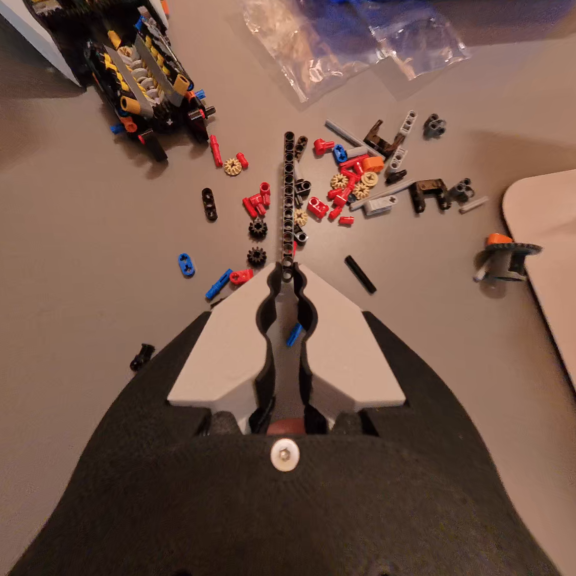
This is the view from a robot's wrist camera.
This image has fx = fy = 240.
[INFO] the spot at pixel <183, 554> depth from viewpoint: 0.038 m.
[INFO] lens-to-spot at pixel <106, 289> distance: 0.157 m.
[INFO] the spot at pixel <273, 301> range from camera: 0.103 m.
